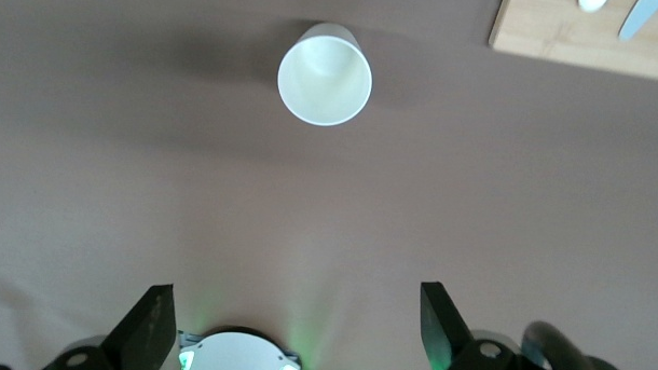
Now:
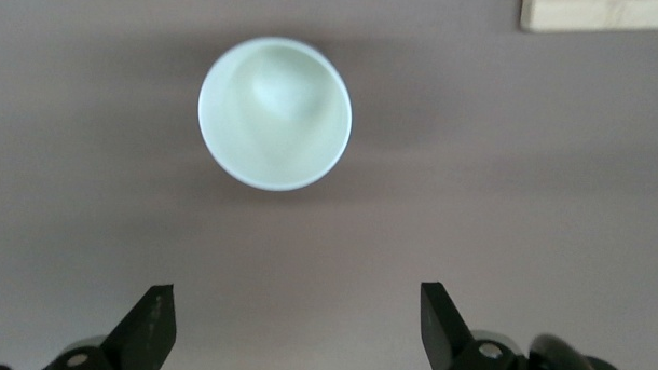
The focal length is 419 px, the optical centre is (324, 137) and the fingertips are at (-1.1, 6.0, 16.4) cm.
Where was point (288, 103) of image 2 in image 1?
[323, 66]
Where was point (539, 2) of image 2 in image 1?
[501, 32]
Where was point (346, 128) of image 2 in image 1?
[367, 92]
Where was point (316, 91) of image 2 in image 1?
[344, 61]
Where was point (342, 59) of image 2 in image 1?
[366, 42]
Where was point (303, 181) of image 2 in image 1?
[334, 122]
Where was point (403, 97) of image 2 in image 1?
[402, 74]
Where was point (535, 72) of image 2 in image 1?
[490, 74]
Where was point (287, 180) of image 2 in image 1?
[323, 120]
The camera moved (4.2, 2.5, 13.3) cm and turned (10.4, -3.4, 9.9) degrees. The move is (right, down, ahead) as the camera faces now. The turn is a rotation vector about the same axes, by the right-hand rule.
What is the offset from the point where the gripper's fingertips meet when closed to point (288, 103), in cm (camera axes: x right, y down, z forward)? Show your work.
Same point in image 1: (323, 66)
Lens distortion: small
Corrected for the turn = (323, 66) rotated by (-10.4, 3.4, -9.9) degrees = (342, 141)
Shift in x = 342 - 288 = 54 px
Pixels from centre = 342 - 324 = 18 px
Depth = (focal length * move right - pixels from centre * move ahead) / shift = (419 * 4.2 - 18 * 13.3) / 54 = (1759.8 - 239.4) / 54 = 1520.4 / 54 = 28.2 cm
Right of the camera = (x - centre x) * depth / focal length = (288 - 324) * 28.2 / 419 = -2.4 cm
Down from the camera = (y - centre y) * depth / focal length = (103 - 137) * 28.2 / 419 = -2.3 cm
From the fingertips = (right, down, depth) - fingertips = (-2.4, -2.3, 28.2) - (-1.1, 6.0, 16.4) = (-1.3, -8.3, 11.8) cm
Is that point where the fingertips would close? no
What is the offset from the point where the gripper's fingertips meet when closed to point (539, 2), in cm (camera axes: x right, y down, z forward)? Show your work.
Same point in image 1: (501, 32)
Lens distortion: small
Corrected for the turn = (501, 32) rotated by (-10.4, 3.4, -9.9) degrees = (510, 78)
Shift in y = 78 - 2 = 76 px
Pixels from centre = 78 - 137 = -59 px
Depth = (focal length * move down - pixels from centre * move ahead) / shift = (419 * 2.5 - (-59) * 13.3) / 76 = (1047.5 - (-784.7)) / 76 = 1832.2 / 76 = 24.1 cm
Right of the camera: about 12.5 cm
Down from the camera: about -7.9 cm
From the fingertips = (right, down, depth) - fingertips = (12.5, -7.9, 24.1) - (-1.1, 6.0, 16.4) = (13.6, -13.9, 7.7) cm
Is that point where the fingertips would close? no
